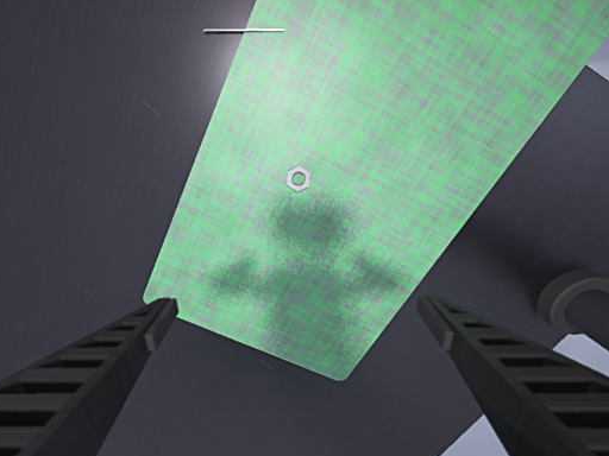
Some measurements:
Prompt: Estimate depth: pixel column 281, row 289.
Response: Around 14.7 in.

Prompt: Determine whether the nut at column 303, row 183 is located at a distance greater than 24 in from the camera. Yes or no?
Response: no

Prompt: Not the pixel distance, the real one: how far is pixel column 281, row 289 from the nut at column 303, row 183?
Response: Just about 5.9 in.

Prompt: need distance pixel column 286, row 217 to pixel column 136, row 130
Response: Close to 7.8 in.

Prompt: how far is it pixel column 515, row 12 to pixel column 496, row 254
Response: My estimate is 10.6 in.

